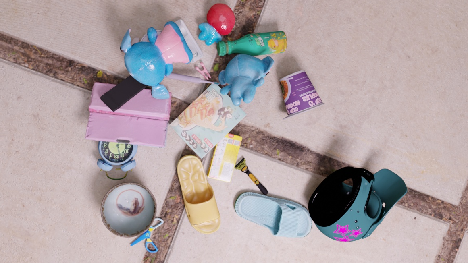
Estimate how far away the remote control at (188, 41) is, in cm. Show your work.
Edges: (180, 19), (197, 60)
True span across the line of sight: about 13.8 cm
Span in the image = sqrt((197 - 180)^2 + (60 - 19)^2) = 44 px
Focal length: about 370 px
Distance from the camera = focal length * true span / span in the image = 370 * 13.8 / 44 = 116.0 cm
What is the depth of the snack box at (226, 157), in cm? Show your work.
Edges: (231, 133), (218, 180)
True span across the line of sight: about 15.3 cm
Span in the image = sqrt((231 - 218)^2 + (180 - 133)^2) = 49 px
Distance from the camera = focal length * true span / span in the image = 370 * 15.3 / 49 = 115.5 cm
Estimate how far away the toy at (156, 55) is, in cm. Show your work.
Edges: (167, 22), (167, 98)
True span across the line of sight: about 21.4 cm
Span in the image = 98 - 22 = 76 px
Distance from the camera = focal length * true span / span in the image = 370 * 21.4 / 76 = 104.2 cm
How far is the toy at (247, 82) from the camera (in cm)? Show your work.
Edges: (267, 56), (234, 105)
True span across the line of sight: about 17.4 cm
Span in the image = sqrt((267 - 234)^2 + (105 - 56)^2) = 59 px
Distance from the camera = focal length * true span / span in the image = 370 * 17.4 / 59 = 109.1 cm
